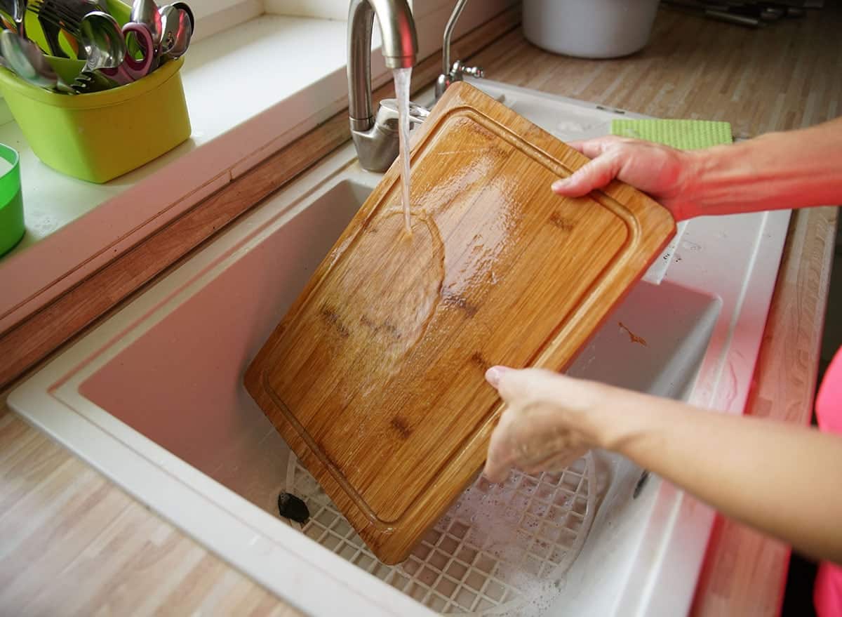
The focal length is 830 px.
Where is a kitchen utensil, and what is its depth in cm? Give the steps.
Position in the image: (443, 312)
Endpoints: (323, 483), (568, 147)
Apparent size = √((568 − 323)² + (483 − 147)²) = 416 px
True size ≈ 43.0 cm
Depth = focal length × true size ÷ apparent size = 830 × 43.0 ÷ 416 = 85.8 cm
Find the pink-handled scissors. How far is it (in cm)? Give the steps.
Position in the image: (131, 62)
Endpoints: (122, 84), (146, 26)
Apparent size = √((146 − 122)² + (84 − 26)²) = 63 px
True size ≈ 6.5 cm
Depth = focal length × true size ÷ apparent size = 830 × 6.5 ÷ 63 = 85.6 cm
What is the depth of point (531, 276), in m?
0.825
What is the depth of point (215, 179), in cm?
99.0
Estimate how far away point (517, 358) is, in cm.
81.0
